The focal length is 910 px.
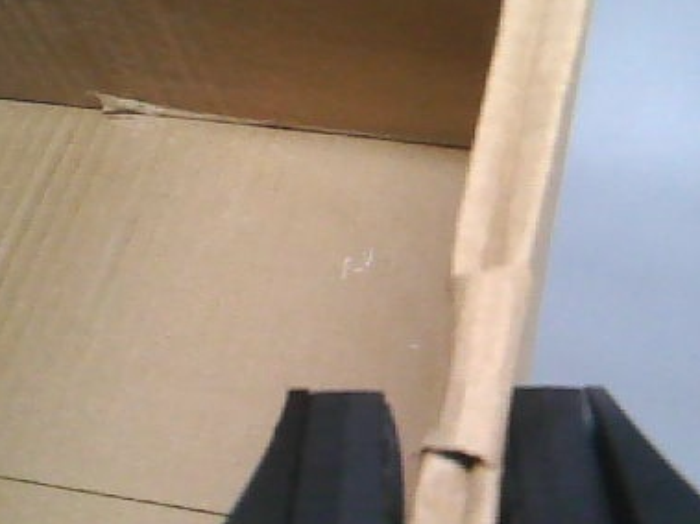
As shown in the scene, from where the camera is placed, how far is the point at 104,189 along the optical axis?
35.2 cm

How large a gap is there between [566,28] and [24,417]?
0.26 metres

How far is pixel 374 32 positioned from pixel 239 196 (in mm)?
90

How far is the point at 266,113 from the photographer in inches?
13.45

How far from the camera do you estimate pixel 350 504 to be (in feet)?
0.28

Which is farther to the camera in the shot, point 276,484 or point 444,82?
point 444,82

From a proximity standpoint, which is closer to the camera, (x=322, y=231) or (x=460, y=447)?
(x=460, y=447)

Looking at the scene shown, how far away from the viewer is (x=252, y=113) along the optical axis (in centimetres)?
34.4

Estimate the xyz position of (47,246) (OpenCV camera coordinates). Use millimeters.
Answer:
(-110, -6, 348)

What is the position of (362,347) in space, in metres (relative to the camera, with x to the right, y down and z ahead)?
(0.005, 0.029, 0.317)

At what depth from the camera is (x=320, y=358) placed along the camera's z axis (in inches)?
12.32

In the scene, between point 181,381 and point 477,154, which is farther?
point 181,381

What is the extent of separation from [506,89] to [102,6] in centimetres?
22.9

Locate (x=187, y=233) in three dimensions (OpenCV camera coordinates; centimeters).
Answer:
(-5.9, -1.1, 33.9)

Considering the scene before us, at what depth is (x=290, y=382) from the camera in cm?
31.0

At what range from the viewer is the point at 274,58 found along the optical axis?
12.08 inches

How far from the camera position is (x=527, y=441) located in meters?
0.10

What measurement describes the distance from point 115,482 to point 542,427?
23.7 centimetres

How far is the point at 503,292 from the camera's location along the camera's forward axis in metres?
0.10

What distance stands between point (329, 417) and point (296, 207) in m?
0.24

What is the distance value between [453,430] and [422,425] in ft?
0.80
